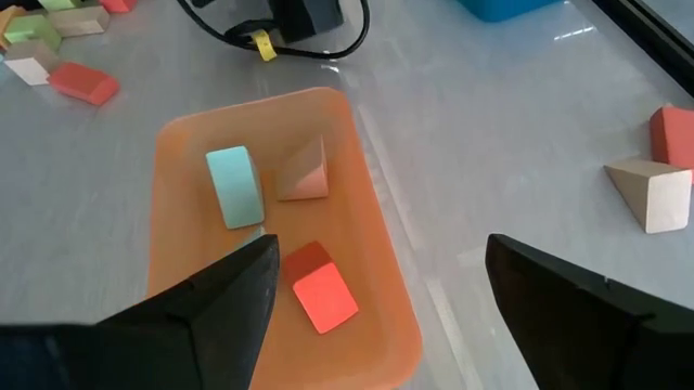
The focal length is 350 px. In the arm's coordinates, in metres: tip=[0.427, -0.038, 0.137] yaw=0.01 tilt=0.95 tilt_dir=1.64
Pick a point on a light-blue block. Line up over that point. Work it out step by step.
Light-blue block: pixel (230, 163)
Spot straight below the gripper: (379, 340)
Error right in the image ≈ -0.100 m
Error up in the image ≈ 0.111 m
Image right, in the arm's axes = (cos(yaw), sin(yaw)) = (cos(0.01), sin(0.01)) = (1.000, 0.010)
Image up, in the arm's axes = (-sin(yaw), cos(yaw)) = (-0.010, 1.000)
Move = error right · image right + error up · image up = -0.100 · (1.000, 0.010) + 0.111 · (-0.010, 1.000) = (-0.101, 0.110) m
New position = tip + move = (0.427, -0.038) + (-0.101, 0.110) = (0.326, 0.072) m
Length of the move = √((-0.101)² + 0.110²) = 0.149 m
Lined up before moving (within 0.02 m)? 0.149 ≥ 0.02, so no
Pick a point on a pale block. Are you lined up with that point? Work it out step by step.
Pale block: pixel (652, 183)
Spot straight below the gripper: (379, 340)
Error right in the image ≈ 0.187 m
Error up in the image ≈ 0.092 m
Image right, in the arm's axes = (cos(yaw), sin(yaw)) = (cos(0.01), sin(0.01)) = (1.000, 0.010)
Image up, in the arm's axes = (-sin(yaw), cos(yaw)) = (-0.010, 1.000)
Move = error right · image right + error up · image up = 0.187 · (1.000, 0.010) + 0.092 · (-0.010, 1.000) = (0.186, 0.094) m
New position = tip + move = (0.427, -0.038) + (0.186, 0.094) = (0.613, 0.056) m
Length of the move = √(0.186² + 0.094²) = 0.208 m
Lined up (within 0.02 m)? 0.208 ≥ 0.02, so no
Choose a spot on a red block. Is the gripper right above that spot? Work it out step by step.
Red block: pixel (309, 269)
Spot straight below the gripper: (379, 340)
Error right in the image ≈ -0.042 m
Error up in the image ≈ 0.037 m
Image right, in the arm's axes = (cos(yaw), sin(yaw)) = (cos(0.01), sin(0.01)) = (1.000, 0.010)
Image up, in the arm's axes = (-sin(yaw), cos(yaw)) = (-0.010, 1.000)
Move = error right · image right + error up · image up = -0.042 · (1.000, 0.010) + 0.037 · (-0.010, 1.000) = (-0.042, 0.037) m
New position = tip + move = (0.427, -0.038) + (-0.042, 0.037) = (0.385, -0.001) m
Length of the move = √((-0.042)² + 0.037²) = 0.056 m
Lined up (within 0.02 m)? 0.056 ≥ 0.02, so no
